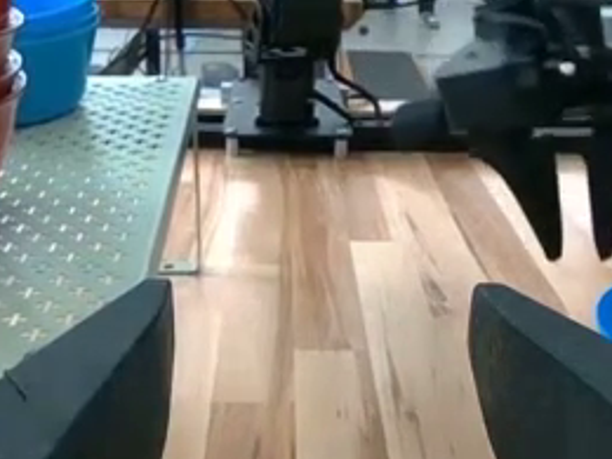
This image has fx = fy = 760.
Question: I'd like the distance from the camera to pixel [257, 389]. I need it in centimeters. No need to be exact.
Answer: Pixel [257, 389] sits about 42 centimeters away.

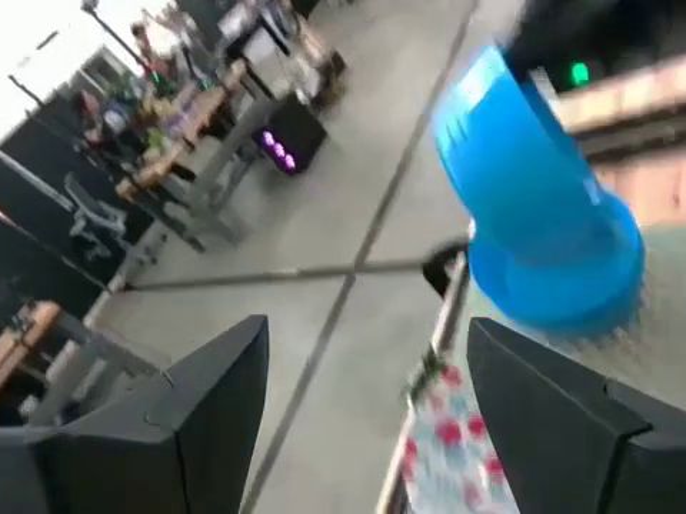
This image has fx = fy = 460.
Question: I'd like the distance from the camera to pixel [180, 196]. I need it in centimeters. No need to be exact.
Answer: Pixel [180, 196] sits about 372 centimeters away.

